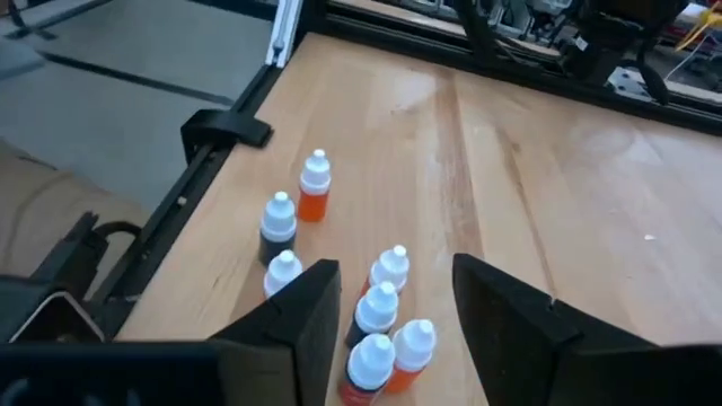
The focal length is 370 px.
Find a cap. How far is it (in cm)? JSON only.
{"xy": [369, 368], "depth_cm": 14.0}
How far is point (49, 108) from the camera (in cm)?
141.5
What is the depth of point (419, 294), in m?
0.212
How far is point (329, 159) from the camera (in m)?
0.281
